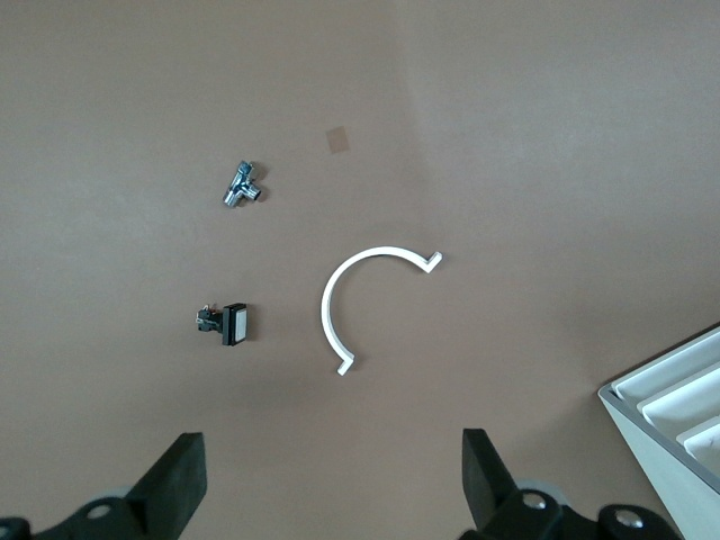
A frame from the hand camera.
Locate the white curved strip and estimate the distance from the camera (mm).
[327, 299], 549 mm

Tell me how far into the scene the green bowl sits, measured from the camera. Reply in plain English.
I can't answer that: there isn't a green bowl in the photo.

